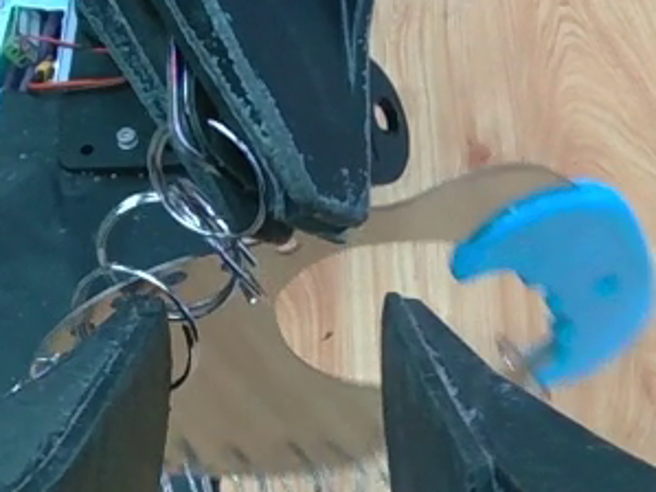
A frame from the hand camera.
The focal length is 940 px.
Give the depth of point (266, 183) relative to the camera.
It's 13 cm away.
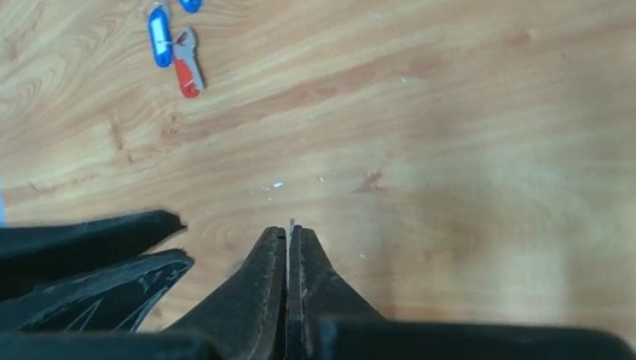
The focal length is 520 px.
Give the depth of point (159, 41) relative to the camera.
It's 42 cm away.
